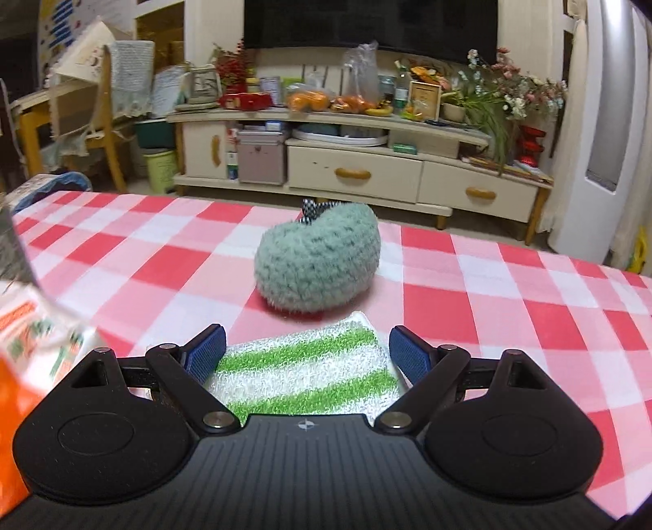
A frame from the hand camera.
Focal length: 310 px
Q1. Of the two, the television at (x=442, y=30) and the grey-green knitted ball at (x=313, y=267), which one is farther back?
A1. The television

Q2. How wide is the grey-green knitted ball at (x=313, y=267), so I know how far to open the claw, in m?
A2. ~0.051 metres

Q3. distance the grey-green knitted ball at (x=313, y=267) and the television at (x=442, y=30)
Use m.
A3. ~1.312 metres

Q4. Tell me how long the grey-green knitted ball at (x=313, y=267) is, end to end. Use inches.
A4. ~3.0 inches

